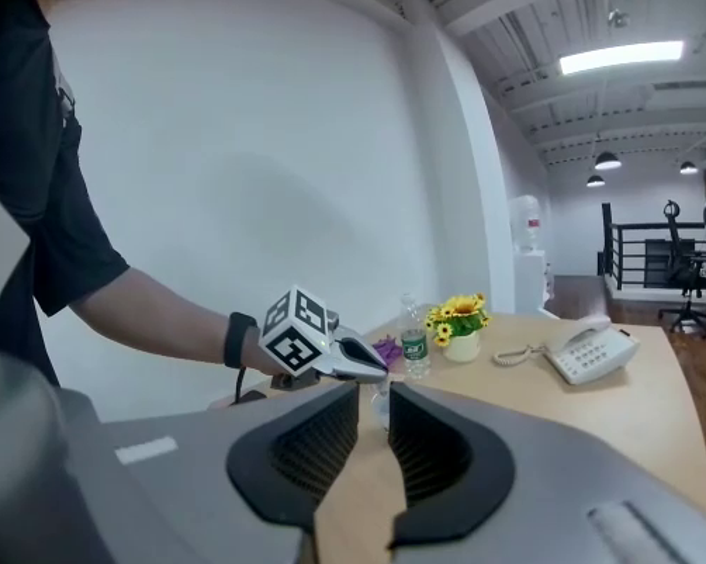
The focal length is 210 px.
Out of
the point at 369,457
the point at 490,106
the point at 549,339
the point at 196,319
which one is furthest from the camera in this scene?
the point at 490,106

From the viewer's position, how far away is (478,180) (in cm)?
95.2

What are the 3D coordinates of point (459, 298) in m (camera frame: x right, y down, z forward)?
(0.295, 0.047, 0.547)

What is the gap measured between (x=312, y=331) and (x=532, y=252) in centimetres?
187.8

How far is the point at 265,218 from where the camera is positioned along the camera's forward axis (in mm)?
647

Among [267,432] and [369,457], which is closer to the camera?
[267,432]

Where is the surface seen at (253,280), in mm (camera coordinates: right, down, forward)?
(-307, -5, 637)

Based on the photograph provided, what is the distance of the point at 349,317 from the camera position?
2.734 ft

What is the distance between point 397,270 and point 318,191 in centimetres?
48.8

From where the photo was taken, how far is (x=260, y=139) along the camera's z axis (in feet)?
2.02

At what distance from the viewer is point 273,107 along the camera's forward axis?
2.042ft

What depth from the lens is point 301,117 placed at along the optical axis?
0.68 meters

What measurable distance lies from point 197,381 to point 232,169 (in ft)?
2.12

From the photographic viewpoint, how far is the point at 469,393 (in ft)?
1.32

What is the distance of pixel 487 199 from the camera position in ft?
3.33

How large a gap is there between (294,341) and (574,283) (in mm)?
4553

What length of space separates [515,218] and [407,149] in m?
1.11

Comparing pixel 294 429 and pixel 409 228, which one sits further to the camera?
pixel 409 228

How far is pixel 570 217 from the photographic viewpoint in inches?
132.09

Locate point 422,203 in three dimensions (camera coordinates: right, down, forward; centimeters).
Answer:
(37.0, -42.9, 106.9)

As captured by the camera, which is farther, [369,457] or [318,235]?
[318,235]

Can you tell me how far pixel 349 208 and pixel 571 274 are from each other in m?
5.42

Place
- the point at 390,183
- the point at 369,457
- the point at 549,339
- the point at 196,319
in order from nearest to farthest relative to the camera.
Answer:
the point at 196,319 → the point at 369,457 → the point at 549,339 → the point at 390,183
